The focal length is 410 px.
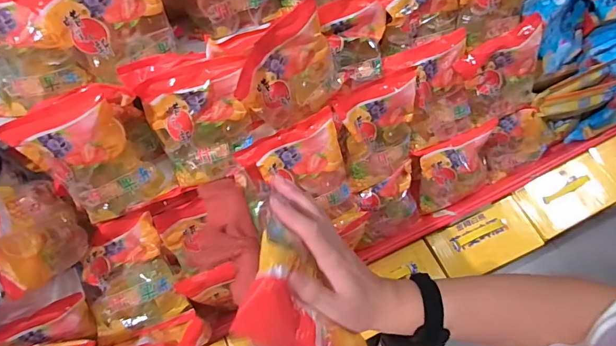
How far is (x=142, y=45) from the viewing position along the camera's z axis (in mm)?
558

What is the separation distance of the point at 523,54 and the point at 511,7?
0.282ft

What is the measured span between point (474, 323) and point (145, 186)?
0.472 meters

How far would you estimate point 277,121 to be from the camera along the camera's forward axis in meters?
0.637

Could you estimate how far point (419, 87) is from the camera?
2.302ft

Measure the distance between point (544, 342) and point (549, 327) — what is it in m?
0.016

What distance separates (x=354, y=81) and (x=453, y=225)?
1.156ft

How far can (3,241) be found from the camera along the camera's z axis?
0.525m

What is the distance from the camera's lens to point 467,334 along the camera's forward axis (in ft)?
1.492

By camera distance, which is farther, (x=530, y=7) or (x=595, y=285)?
(x=530, y=7)

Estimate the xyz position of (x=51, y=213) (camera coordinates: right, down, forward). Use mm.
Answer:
(-393, 62, 609)

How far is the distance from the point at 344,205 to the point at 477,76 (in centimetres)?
32.9

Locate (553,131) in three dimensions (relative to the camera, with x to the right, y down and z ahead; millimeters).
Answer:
(497, -85, 839)

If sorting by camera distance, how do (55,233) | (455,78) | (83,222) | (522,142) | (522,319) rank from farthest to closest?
(522,142)
(455,78)
(83,222)
(55,233)
(522,319)

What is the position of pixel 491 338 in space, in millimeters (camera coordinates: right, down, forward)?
(197, 178, 446)

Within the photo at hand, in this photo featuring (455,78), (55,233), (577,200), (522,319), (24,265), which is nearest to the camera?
(522,319)

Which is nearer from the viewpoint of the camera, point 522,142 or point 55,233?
point 55,233

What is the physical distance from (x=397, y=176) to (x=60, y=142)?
548 mm

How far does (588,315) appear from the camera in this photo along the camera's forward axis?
42.1 cm

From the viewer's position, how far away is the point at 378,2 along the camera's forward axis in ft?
2.197

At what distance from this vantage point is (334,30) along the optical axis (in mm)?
690

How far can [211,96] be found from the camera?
0.585 metres

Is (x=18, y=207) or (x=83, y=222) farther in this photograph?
(x=83, y=222)
